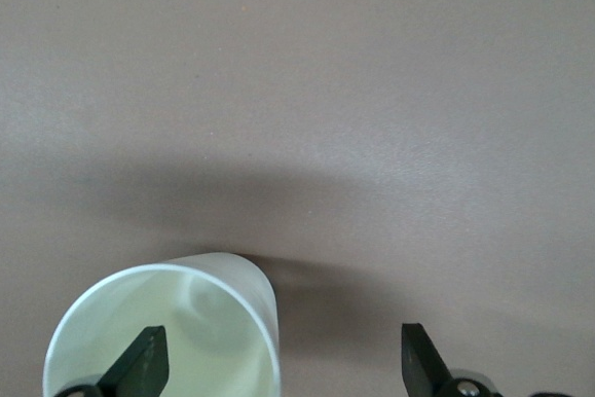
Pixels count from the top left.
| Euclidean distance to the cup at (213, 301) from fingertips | 5.7 cm |
